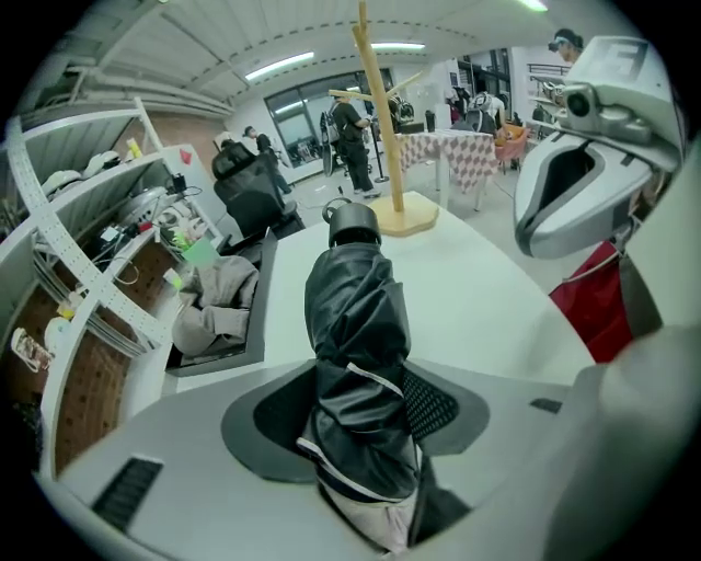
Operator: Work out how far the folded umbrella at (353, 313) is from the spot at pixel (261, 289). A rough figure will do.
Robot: Just about 9in.
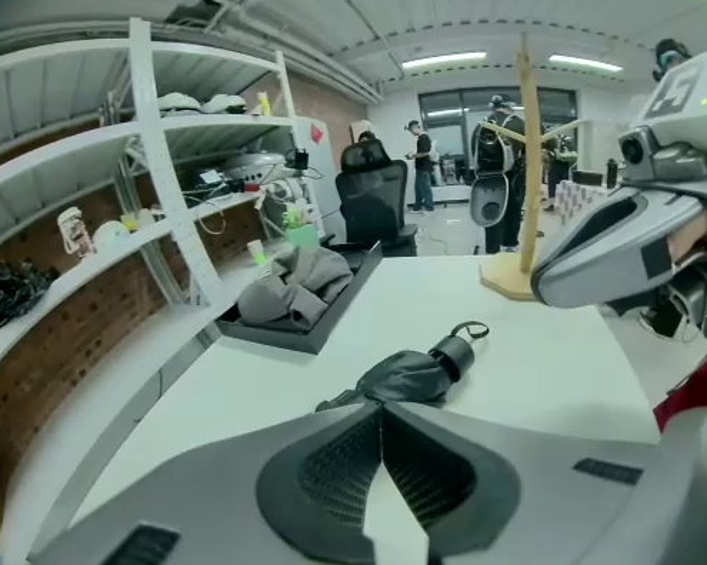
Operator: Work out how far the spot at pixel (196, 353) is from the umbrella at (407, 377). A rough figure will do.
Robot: Just about 61in.
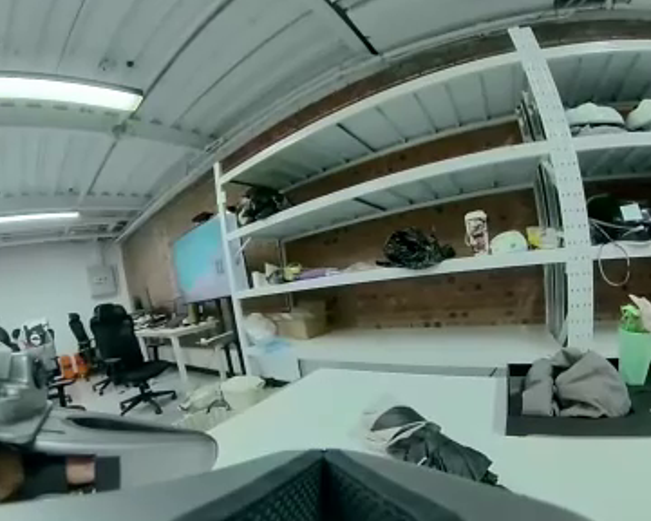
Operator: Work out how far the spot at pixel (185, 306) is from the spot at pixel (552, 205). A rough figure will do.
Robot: Just about 144in.
